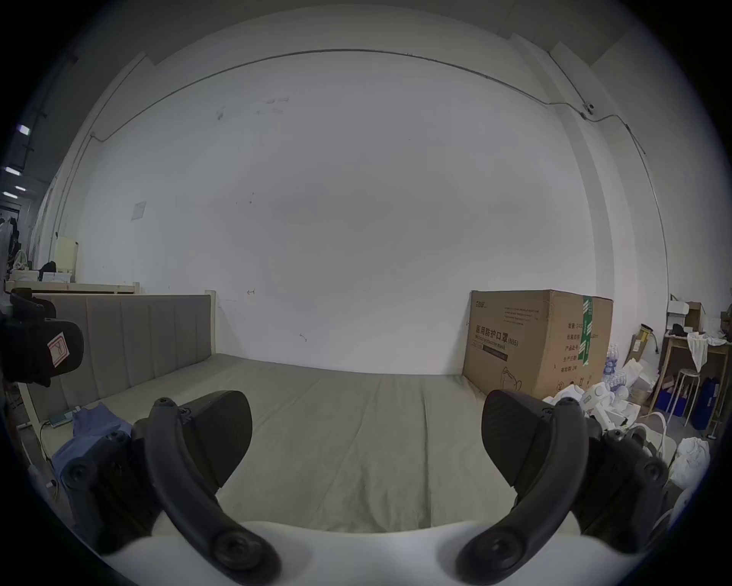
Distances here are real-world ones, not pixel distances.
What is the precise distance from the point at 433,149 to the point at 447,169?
0.168 m

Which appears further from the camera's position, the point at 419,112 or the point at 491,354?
the point at 419,112

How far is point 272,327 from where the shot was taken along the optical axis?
1.131 metres

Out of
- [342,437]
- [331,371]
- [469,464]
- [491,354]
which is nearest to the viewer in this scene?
[469,464]

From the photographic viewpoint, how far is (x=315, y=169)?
1.141 meters

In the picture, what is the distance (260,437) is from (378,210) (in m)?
1.155

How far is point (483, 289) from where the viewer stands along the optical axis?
3.775 ft

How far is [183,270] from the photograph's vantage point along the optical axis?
1.110 m

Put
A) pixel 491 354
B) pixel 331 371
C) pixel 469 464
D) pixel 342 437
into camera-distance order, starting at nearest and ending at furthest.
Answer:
pixel 469 464
pixel 342 437
pixel 491 354
pixel 331 371

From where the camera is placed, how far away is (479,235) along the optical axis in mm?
1143

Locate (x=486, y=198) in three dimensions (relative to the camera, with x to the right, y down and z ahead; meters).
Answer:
(0.753, -0.590, 1.137)

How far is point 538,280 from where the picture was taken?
3.712ft

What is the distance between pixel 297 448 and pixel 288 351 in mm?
723

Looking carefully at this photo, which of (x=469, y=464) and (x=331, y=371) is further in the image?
(x=331, y=371)

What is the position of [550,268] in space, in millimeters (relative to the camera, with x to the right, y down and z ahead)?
(1268, -169, 1125)

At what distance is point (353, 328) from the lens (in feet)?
3.754

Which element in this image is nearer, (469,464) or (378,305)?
(469,464)

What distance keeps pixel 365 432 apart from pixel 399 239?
3.077 ft

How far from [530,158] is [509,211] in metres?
0.585

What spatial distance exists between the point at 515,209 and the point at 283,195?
1467 millimetres

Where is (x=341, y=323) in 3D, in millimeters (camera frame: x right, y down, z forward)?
(-130, 162, 1143)

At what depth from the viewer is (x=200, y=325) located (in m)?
0.962

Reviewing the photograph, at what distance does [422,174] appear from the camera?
3.750 feet
